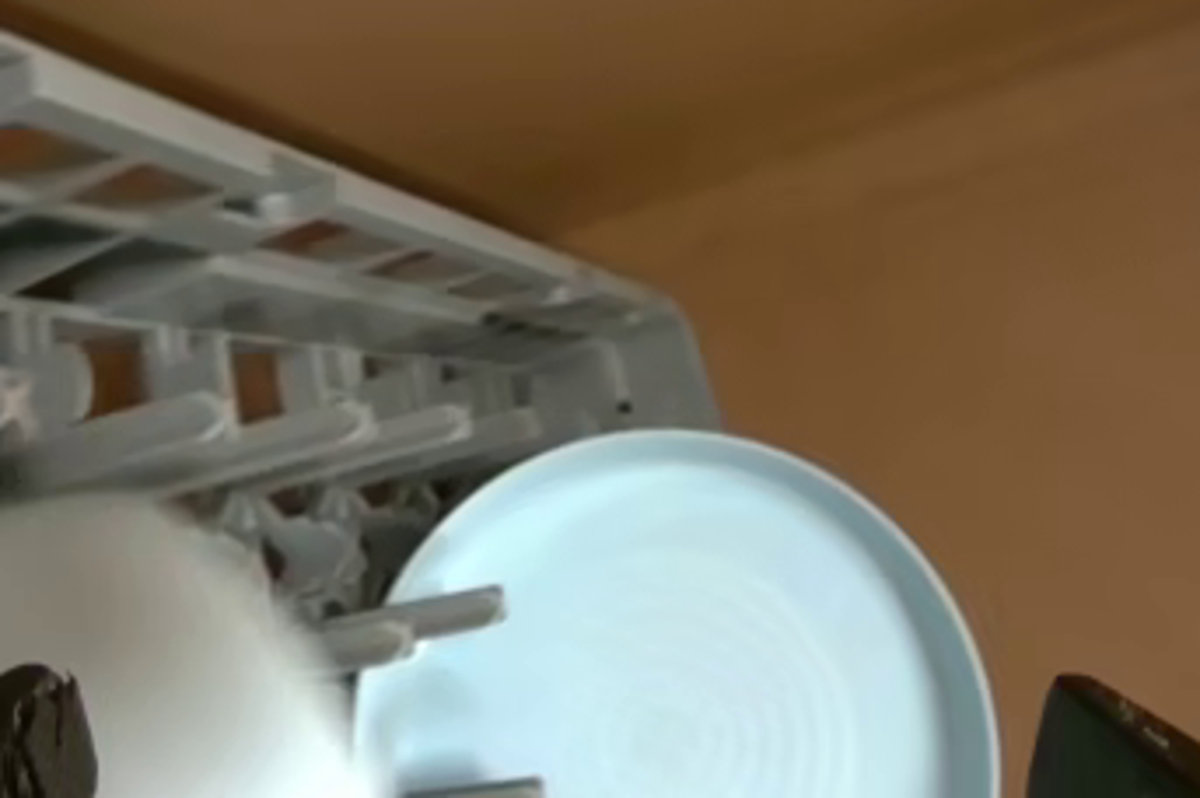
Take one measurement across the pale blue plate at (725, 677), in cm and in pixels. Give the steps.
True size ≈ 18.1 cm
Edges: (362, 686), (984, 686)
Apparent size = 984 - 362 = 622 px
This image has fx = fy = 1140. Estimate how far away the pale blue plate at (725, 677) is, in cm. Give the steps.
Distance from the camera = focal length · true size / apparent size = 1140 · 18.1 / 622 = 33.2 cm
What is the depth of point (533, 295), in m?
0.44
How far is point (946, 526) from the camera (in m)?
0.52
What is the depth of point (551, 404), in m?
0.56
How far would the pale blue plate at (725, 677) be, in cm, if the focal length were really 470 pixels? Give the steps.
Distance from the camera = focal length · true size / apparent size = 470 · 18.1 / 622 = 13.7 cm
